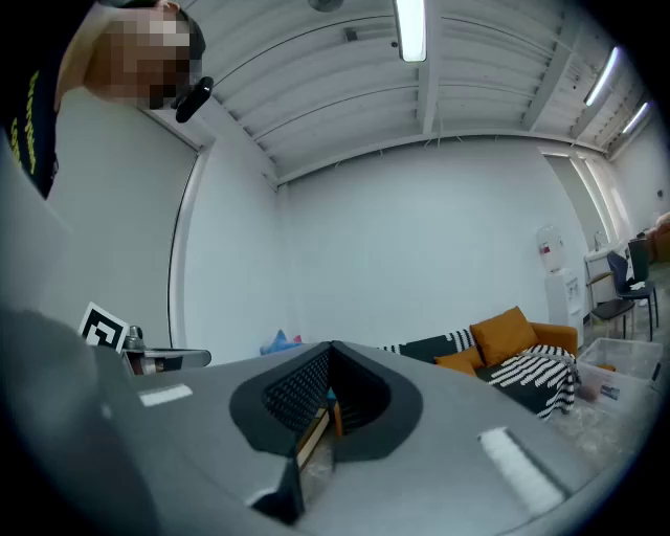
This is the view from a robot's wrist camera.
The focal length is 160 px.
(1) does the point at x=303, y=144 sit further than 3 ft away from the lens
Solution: Yes.
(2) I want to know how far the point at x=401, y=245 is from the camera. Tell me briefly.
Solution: The z-distance from the camera to the point at x=401, y=245 is 4.6 ft.
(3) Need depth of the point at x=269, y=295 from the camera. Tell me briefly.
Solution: The estimated depth of the point at x=269, y=295 from the camera is 4.6 ft.
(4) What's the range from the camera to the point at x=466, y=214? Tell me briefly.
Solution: Seen from the camera, the point at x=466, y=214 lies at a depth of 4.1 ft.
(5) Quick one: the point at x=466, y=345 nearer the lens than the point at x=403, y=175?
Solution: Yes.
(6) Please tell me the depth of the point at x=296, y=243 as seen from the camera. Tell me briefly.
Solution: Seen from the camera, the point at x=296, y=243 lies at a depth of 5.7 ft.
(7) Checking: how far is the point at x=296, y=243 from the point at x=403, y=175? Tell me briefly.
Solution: The distance from the point at x=296, y=243 to the point at x=403, y=175 is 4.7 ft.
